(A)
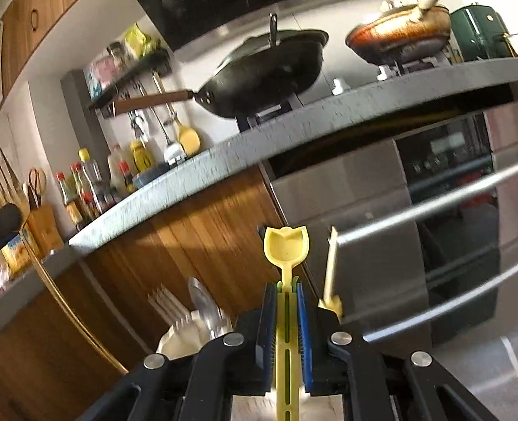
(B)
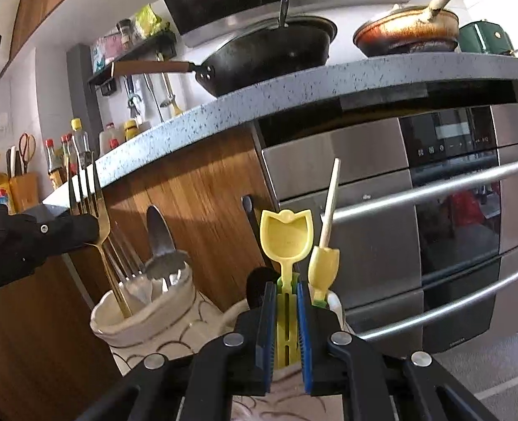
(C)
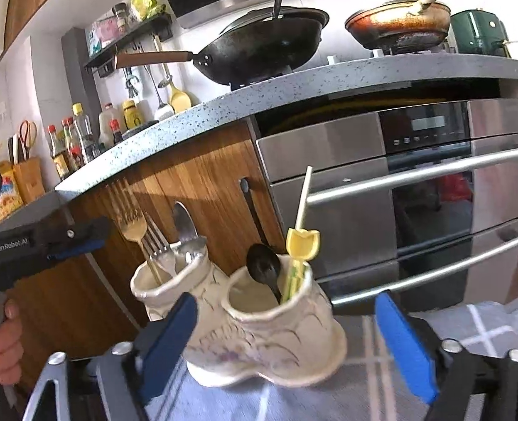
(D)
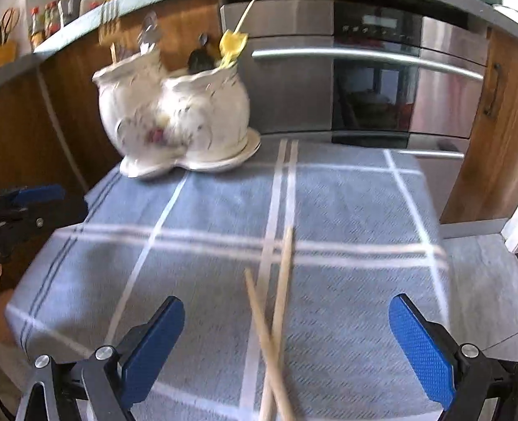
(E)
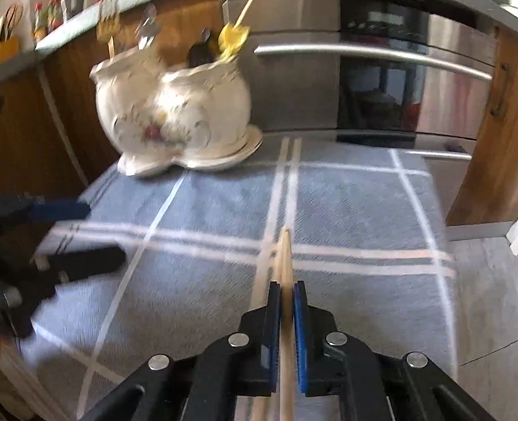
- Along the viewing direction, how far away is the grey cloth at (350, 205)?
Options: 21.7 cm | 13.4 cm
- 21.7 cm
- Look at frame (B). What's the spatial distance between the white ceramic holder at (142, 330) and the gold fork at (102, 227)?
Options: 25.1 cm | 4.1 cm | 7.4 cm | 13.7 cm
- 7.4 cm
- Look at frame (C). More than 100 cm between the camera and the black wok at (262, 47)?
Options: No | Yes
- No
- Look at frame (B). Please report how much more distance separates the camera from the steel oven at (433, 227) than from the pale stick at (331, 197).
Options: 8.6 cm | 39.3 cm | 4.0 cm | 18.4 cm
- 18.4 cm
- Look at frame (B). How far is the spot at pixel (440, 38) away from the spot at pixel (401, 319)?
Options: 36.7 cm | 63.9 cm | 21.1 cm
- 63.9 cm
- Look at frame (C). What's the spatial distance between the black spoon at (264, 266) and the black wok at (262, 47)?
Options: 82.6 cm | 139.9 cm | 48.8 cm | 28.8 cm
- 48.8 cm
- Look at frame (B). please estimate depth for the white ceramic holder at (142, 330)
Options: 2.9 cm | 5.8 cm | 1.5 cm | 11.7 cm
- 11.7 cm
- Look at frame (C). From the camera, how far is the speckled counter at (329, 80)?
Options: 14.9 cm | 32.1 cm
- 32.1 cm
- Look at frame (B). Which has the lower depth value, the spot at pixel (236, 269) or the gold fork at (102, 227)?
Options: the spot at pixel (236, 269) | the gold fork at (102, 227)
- the gold fork at (102, 227)
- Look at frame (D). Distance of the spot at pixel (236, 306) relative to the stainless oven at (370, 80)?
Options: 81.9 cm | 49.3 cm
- 49.3 cm
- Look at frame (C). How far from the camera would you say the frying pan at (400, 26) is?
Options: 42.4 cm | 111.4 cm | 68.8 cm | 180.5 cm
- 42.4 cm
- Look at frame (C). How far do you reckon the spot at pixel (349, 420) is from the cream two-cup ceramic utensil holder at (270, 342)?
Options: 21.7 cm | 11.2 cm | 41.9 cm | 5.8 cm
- 11.2 cm
